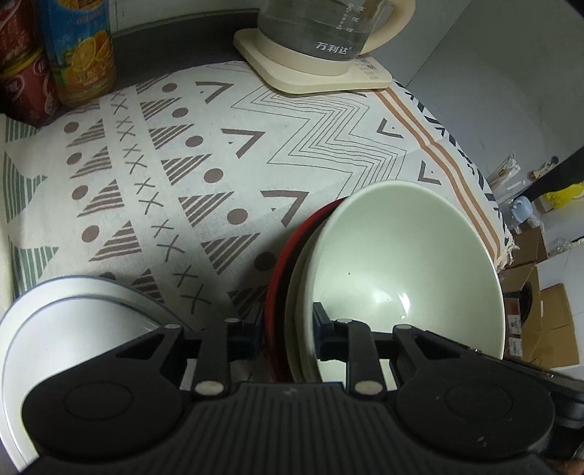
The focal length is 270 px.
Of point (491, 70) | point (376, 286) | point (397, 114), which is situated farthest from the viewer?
point (491, 70)

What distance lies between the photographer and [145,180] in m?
0.21

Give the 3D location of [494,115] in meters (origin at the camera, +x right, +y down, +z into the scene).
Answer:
(0.686, -0.432, 0.641)

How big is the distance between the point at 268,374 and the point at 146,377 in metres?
0.14

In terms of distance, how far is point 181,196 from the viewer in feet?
0.72

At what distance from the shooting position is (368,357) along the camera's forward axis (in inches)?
2.94

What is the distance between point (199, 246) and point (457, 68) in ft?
3.28

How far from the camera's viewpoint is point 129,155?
8.52 inches

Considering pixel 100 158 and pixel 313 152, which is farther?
pixel 313 152

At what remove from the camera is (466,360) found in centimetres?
6.3

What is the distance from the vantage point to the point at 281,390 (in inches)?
2.34

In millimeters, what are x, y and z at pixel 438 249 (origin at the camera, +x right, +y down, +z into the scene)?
(108, 4, 178)

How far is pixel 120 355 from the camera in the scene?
0.229ft

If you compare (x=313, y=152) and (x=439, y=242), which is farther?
(x=313, y=152)

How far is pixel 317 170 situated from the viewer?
26.8 cm

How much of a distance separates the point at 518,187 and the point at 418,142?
52.1 cm

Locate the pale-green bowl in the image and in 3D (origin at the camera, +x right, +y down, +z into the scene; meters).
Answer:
[394,263], at (0.079, 0.015, 0.194)

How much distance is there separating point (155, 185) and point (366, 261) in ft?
0.61
